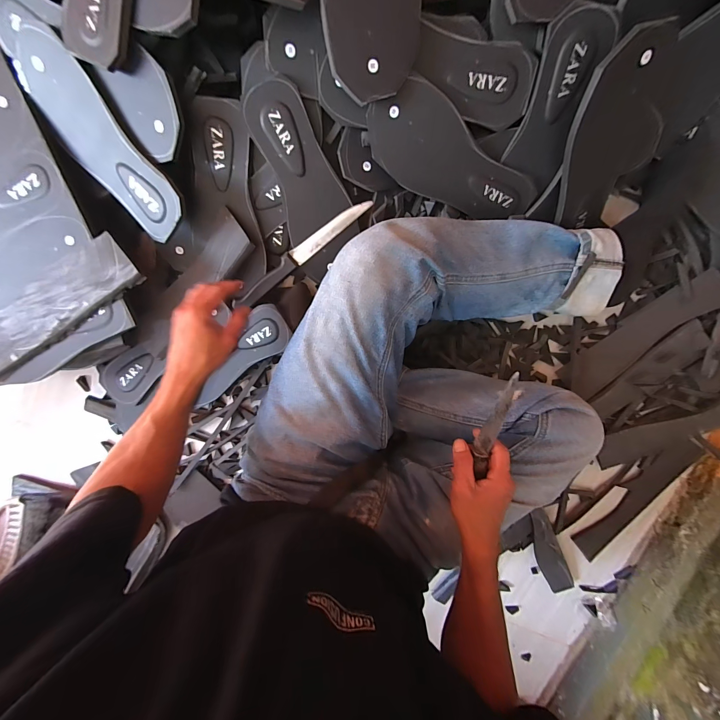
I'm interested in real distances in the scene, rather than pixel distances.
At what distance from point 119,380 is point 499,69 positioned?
680 millimetres

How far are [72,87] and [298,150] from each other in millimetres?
259

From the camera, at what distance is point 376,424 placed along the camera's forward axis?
1.296ft

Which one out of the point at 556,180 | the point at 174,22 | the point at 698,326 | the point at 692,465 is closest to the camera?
the point at 174,22

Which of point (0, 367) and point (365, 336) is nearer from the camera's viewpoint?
point (365, 336)

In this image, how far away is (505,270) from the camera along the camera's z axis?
0.39 meters

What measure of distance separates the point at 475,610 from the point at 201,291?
48.2 cm

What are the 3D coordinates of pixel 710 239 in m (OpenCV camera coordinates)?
(0.529, -0.183, 0.465)

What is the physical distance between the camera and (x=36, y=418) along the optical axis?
1.826 feet

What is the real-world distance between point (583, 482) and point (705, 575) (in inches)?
8.94

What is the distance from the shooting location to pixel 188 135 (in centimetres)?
38.9

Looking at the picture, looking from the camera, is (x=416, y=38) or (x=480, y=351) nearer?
(x=416, y=38)

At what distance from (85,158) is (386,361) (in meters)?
0.47

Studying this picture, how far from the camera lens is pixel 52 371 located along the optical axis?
0.44m

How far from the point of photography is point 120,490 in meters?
0.28

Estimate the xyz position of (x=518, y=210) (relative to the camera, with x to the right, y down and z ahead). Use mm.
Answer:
(226, -213, 438)

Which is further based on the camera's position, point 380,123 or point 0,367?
point 0,367

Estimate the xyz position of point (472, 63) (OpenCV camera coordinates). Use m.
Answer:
(0.132, -0.346, 0.359)

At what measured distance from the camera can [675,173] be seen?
43.0 centimetres

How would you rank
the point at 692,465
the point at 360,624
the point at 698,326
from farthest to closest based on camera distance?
the point at 692,465
the point at 698,326
the point at 360,624

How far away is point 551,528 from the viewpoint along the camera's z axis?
53.8cm

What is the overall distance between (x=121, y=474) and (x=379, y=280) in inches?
13.25

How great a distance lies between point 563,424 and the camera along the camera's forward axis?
400 mm
